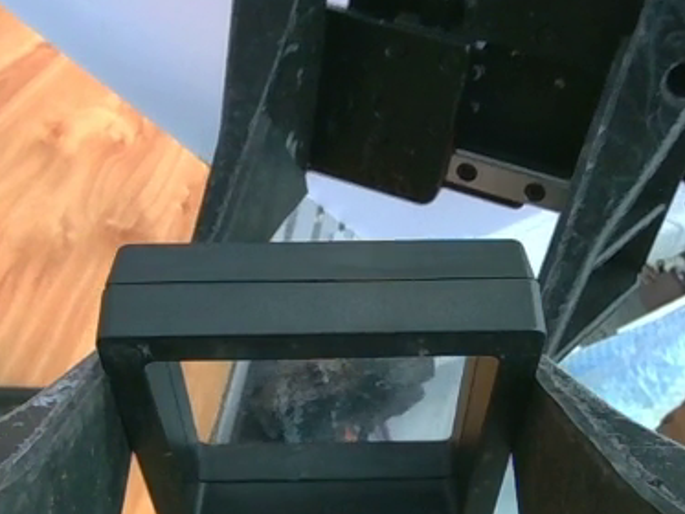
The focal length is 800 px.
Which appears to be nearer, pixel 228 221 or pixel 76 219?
pixel 228 221

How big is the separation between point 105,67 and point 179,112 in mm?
81

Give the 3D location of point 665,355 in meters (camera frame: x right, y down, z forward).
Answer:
(0.320, 0.098, 0.787)

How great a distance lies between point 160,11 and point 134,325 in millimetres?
672

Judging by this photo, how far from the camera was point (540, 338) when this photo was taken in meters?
0.120

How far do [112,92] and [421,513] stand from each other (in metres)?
0.620

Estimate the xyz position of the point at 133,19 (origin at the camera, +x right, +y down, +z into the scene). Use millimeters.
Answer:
(-195, -221, 737)

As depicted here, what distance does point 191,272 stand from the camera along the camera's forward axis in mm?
126

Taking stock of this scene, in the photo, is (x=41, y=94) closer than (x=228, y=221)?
No

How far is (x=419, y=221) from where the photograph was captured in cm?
82.0

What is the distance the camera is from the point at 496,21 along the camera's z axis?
19.1 cm

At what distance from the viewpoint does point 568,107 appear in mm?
206

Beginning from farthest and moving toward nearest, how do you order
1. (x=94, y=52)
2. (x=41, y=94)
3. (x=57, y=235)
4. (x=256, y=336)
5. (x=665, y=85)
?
(x=94, y=52) > (x=41, y=94) > (x=57, y=235) > (x=665, y=85) > (x=256, y=336)

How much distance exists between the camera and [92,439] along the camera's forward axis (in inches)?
4.34

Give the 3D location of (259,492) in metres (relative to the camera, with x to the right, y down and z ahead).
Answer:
(-0.017, 0.049, 0.164)

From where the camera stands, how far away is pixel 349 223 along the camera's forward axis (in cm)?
84.0

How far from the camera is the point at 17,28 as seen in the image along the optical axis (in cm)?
67.0

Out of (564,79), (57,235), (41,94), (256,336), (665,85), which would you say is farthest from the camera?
(41,94)

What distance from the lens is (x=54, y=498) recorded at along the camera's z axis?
9.2cm

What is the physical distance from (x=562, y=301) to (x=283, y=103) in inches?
3.06

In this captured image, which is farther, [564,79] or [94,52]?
[94,52]

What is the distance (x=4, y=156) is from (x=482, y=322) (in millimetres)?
518
